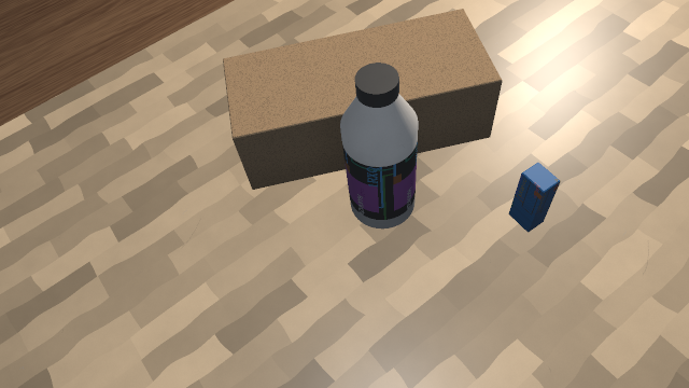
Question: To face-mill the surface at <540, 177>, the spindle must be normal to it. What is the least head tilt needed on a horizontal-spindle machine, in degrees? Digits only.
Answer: 90

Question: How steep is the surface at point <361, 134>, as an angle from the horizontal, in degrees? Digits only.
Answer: 62

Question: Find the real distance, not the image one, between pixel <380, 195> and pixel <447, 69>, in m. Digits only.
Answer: 0.131

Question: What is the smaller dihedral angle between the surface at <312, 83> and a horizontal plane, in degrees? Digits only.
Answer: 0

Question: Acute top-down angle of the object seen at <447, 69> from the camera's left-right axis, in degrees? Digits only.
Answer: 12

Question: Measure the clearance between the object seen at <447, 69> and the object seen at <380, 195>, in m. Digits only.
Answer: 0.014

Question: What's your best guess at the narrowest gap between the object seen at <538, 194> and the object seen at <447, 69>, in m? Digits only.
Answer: 0.079

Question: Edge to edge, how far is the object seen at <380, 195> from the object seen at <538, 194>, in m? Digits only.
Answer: 0.081

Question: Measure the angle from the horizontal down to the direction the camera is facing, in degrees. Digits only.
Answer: 56

